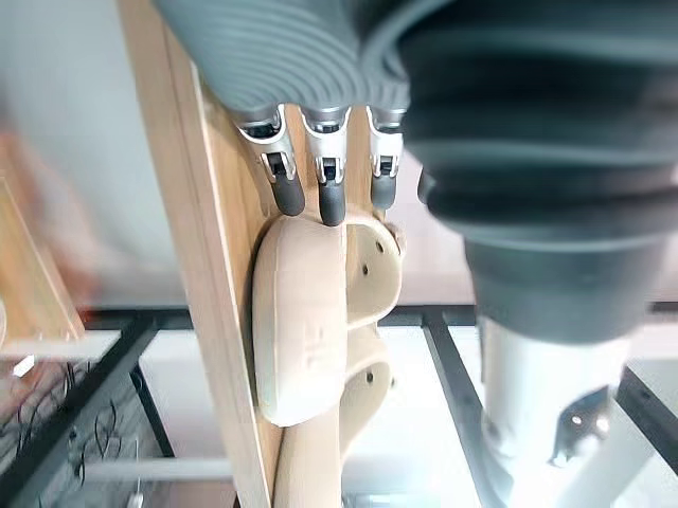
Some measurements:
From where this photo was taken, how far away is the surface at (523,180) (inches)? It's roughly 2.1 inches from the lens.
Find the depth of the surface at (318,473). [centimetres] It's about 16.4 centimetres away.
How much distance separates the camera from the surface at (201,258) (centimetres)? 9.0 centimetres or so.
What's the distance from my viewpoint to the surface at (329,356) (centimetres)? It's roughly 11.4 centimetres from the lens.
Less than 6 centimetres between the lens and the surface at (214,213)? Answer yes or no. No.
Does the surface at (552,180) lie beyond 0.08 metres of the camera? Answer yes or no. No.
